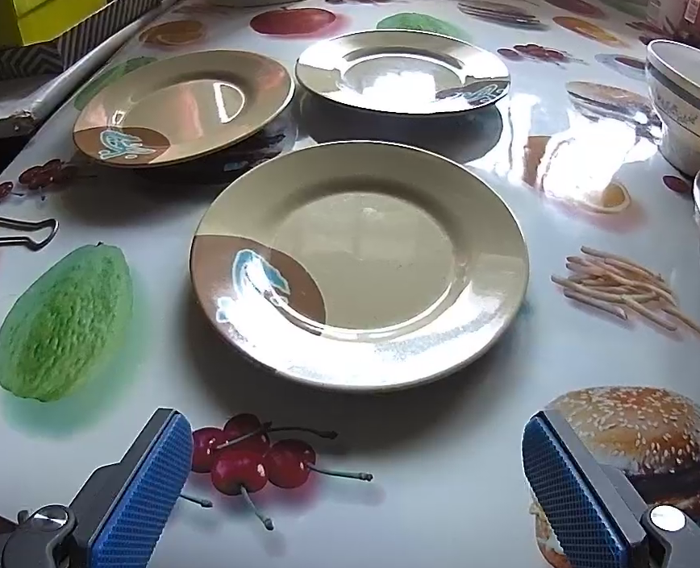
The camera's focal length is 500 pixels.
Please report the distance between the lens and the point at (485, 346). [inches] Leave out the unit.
7.1
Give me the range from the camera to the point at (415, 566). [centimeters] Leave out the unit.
14.0
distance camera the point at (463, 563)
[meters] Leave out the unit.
0.140
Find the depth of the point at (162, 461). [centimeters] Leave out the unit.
9.4
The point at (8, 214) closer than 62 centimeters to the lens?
Yes
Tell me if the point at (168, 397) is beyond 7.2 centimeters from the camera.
Yes
